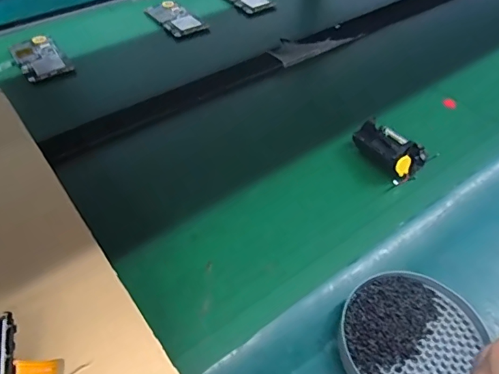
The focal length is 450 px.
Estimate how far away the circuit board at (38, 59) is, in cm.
67.8
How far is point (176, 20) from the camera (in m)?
0.77
